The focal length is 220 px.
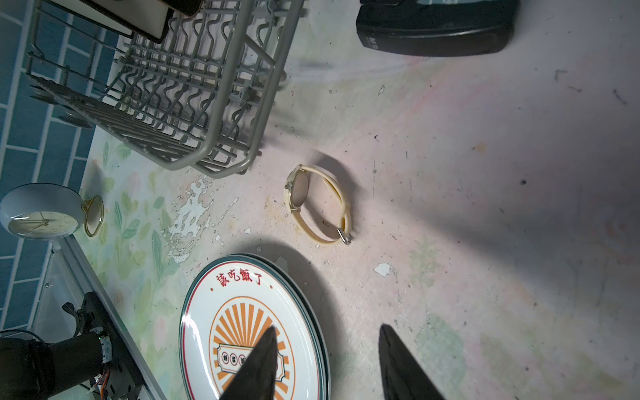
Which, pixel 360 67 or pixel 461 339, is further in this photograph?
pixel 360 67

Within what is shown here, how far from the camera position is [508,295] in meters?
0.14

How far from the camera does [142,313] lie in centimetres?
33.0

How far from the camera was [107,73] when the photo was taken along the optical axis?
409mm

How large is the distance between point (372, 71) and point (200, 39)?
0.23 m

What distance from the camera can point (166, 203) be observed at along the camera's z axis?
0.31m

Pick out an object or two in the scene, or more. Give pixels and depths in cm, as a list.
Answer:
- printed mat (485,207): 15.0 cm

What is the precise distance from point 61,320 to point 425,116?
68.6 cm

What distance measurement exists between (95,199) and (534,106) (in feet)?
2.02

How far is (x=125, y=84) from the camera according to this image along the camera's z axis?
0.36 metres

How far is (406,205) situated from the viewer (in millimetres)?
172

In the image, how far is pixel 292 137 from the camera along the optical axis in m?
0.22

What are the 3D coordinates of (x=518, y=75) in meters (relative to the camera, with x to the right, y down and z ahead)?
(0.126, -0.079, 0.144)

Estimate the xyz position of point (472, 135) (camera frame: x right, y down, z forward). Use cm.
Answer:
(10.3, -4.6, 15.5)

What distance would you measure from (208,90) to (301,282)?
232 millimetres

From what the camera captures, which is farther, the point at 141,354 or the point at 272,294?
the point at 141,354

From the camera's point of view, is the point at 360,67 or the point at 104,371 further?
the point at 104,371

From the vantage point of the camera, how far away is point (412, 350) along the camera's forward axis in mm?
167
